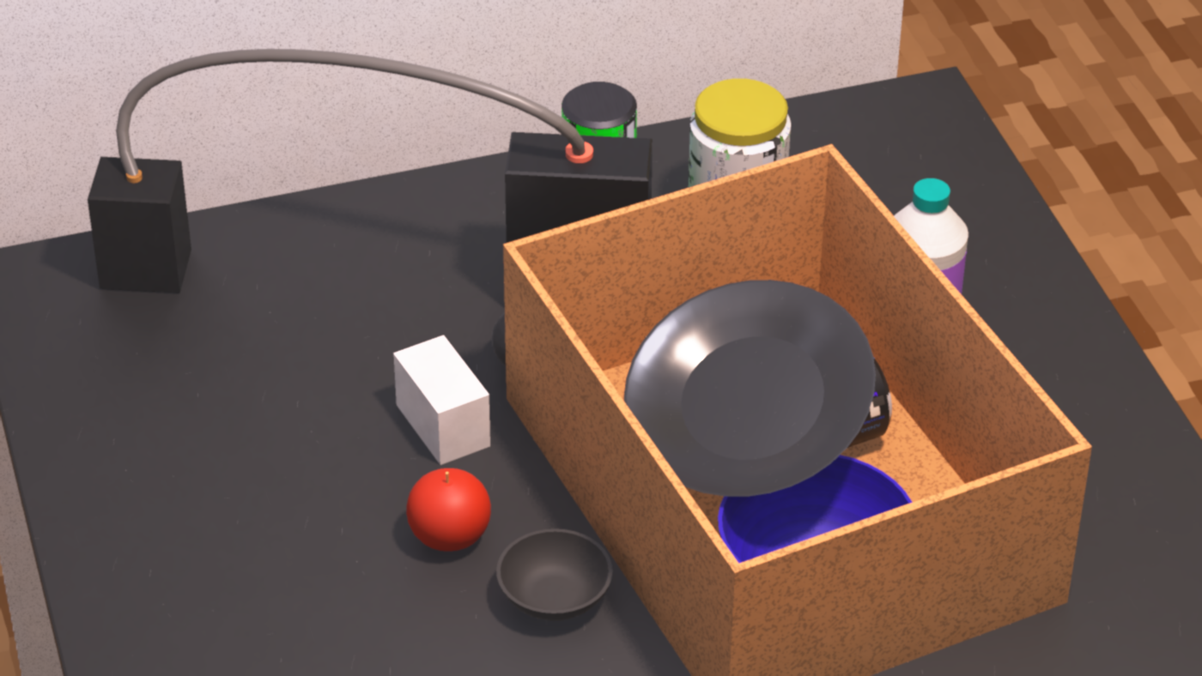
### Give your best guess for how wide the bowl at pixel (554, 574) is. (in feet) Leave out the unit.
0.3

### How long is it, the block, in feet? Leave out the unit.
0.3

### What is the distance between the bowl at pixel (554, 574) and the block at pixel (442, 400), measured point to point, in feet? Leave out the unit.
0.6

